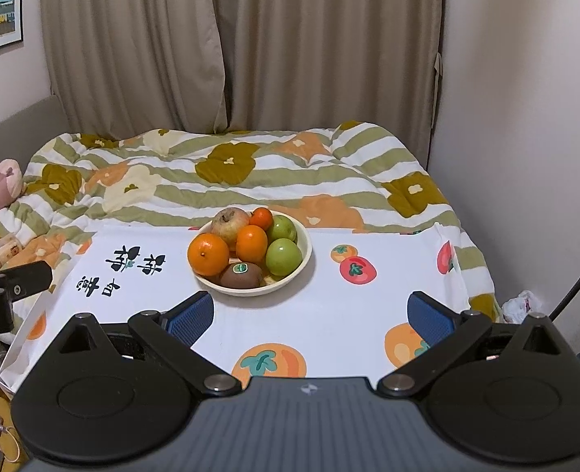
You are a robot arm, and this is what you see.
**Tell me the distance between the sticker at (240, 267) and the cream bowl at (306, 253).
[A] 0.03 m [B] 0.04 m [C] 0.11 m [D] 0.07 m**
[C]

**I want to know how far the small tangerine at (261, 218) is from the russet apple at (230, 221).
[A] 0.02 m [B] 0.05 m**
[B]

**What's the depth to the small tangerine at (261, 218)?
[A] 0.48 m [B] 0.87 m**
[A]

**Find the real distance, not the image one, between the white fruit-print cloth at (344, 318) and the surface at (176, 431).
[A] 0.20 m [B] 0.10 m [C] 0.39 m**
[C]

**Does the camera see the surface at (332, 1) from a shorter distance than the russet apple at (230, 221)?
[A] Yes [B] No**
[B]

